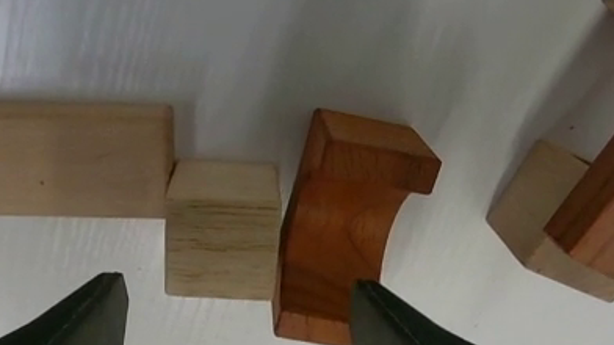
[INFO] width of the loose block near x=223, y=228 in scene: 2.9 cm
